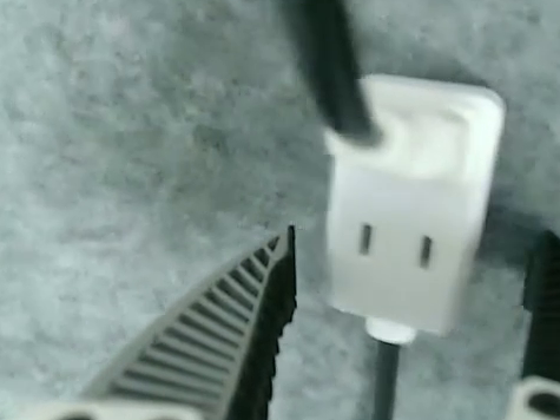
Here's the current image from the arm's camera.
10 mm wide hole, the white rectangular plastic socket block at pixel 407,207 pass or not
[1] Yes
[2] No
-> 2
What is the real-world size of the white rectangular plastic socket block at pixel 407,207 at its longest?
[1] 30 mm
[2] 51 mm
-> 2
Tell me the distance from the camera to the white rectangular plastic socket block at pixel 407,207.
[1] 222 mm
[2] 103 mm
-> 2
